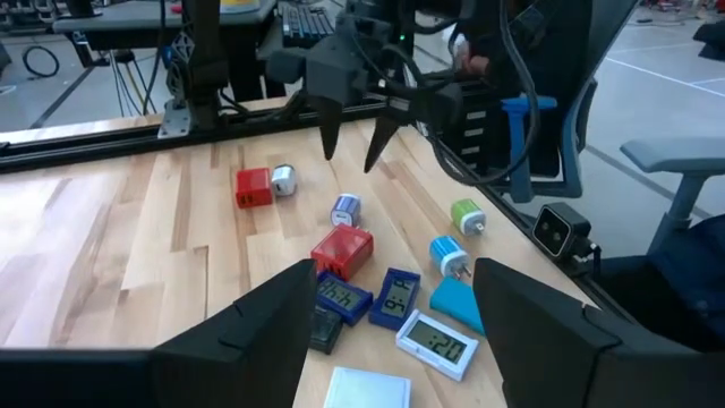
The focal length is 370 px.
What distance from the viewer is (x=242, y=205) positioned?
19.23 inches

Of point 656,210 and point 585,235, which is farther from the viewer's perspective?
point 656,210

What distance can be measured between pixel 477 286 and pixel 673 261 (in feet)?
2.519

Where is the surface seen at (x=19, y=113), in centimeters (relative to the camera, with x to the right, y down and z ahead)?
(-281.9, -76.4, 296.3)

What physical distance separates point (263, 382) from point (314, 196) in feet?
1.483

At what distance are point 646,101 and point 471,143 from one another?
2820 millimetres

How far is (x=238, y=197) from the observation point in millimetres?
481

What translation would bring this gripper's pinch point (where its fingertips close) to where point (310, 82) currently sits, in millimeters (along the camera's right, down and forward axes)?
(-55, -121, 188)

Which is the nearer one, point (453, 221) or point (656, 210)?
point (453, 221)

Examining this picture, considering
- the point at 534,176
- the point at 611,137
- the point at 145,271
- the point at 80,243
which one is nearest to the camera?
the point at 145,271

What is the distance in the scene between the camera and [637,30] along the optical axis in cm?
456.6

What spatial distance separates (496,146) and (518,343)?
828 millimetres

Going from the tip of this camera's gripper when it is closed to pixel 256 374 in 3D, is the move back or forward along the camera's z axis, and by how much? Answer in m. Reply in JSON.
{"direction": "back", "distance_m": 0.048}

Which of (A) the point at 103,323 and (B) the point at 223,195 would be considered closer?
(A) the point at 103,323

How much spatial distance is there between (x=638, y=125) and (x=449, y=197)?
8.763 ft

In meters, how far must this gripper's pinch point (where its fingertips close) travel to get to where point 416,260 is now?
0.305

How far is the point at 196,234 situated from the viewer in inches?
17.72

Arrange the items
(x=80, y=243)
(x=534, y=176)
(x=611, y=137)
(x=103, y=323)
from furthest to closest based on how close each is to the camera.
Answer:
(x=611, y=137) > (x=534, y=176) > (x=80, y=243) > (x=103, y=323)

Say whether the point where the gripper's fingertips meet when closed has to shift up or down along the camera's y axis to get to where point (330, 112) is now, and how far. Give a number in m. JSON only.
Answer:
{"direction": "up", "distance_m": 0.115}

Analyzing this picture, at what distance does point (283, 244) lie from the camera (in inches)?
17.09

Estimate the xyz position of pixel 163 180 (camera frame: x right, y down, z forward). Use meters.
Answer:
(-0.305, -0.041, 0.551)

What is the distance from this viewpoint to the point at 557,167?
1.220 metres

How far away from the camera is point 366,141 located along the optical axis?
0.644 m

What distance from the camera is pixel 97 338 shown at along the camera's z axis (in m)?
0.334

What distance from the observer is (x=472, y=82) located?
814mm

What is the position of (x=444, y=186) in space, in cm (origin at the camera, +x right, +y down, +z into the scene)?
(11.3, -3.0, 52.6)

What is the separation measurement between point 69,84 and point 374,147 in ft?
14.520
